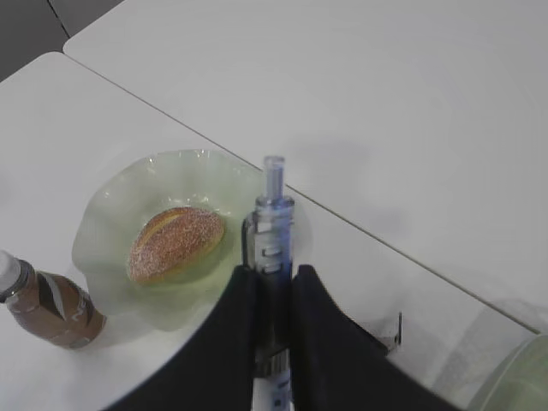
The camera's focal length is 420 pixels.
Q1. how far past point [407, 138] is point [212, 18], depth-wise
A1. 183 millimetres

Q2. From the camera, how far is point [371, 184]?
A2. 539 millimetres

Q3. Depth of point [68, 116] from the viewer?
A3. 654 millimetres

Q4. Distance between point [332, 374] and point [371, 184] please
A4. 485 millimetres

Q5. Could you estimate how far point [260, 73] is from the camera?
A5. 670 millimetres

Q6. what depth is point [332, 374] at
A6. 68 millimetres

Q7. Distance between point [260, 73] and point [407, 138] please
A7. 252 millimetres

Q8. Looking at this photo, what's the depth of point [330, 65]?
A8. 666 millimetres

